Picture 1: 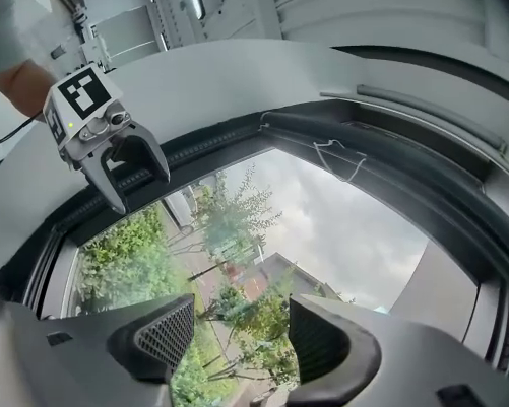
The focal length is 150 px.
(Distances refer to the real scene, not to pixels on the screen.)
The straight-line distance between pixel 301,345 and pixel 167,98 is 0.528 metres.
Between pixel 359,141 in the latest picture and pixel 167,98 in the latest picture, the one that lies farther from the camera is pixel 167,98 in the latest picture.
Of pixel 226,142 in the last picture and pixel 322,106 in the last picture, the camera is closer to pixel 226,142 in the last picture.
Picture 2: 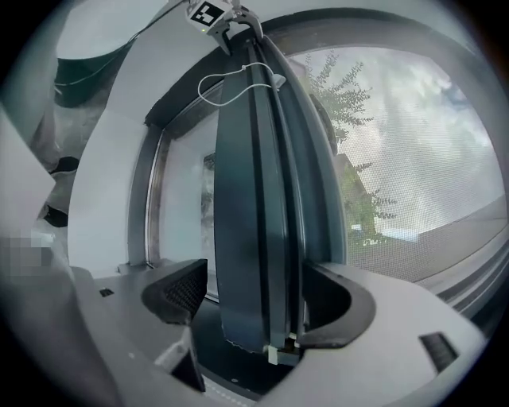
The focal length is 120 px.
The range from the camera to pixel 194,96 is 0.409 metres.
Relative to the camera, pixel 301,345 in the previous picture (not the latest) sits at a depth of 0.080 metres.
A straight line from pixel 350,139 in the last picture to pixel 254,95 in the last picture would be 0.151 metres long.
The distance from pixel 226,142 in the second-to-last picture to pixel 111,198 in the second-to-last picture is 0.357 metres.
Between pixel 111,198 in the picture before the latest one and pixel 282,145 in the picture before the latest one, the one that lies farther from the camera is pixel 282,145 in the picture before the latest one.
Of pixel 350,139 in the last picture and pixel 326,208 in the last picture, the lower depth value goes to pixel 326,208 in the last picture.
